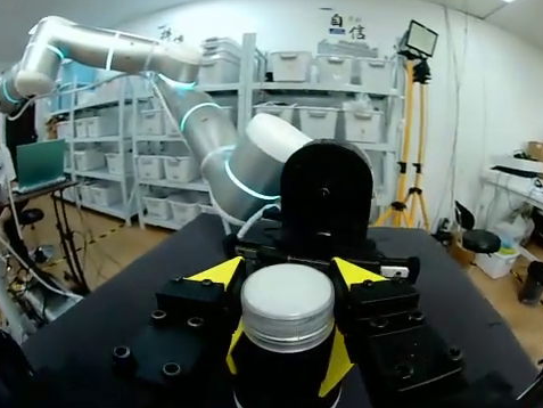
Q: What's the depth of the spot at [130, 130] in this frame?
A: About 2.09 m.
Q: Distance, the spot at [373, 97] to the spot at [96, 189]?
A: About 3.05 m.
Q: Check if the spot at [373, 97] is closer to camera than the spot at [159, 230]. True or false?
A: True.
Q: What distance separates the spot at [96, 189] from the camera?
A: About 2.25 m.
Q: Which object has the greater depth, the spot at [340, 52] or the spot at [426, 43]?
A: The spot at [340, 52].
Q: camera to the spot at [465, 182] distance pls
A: About 1.88 m.
